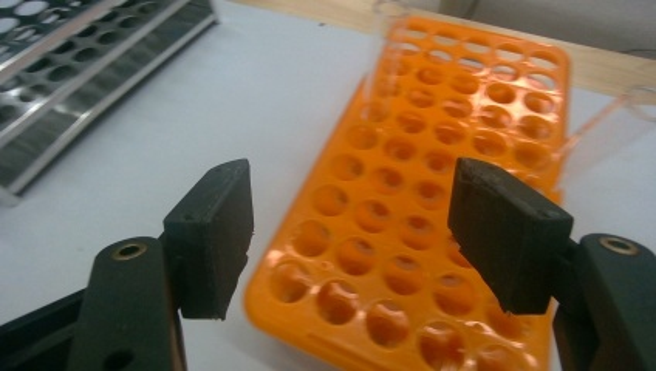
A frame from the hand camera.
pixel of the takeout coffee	not found
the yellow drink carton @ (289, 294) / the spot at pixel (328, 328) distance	yellow drink carton not found
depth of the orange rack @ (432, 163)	7.2in
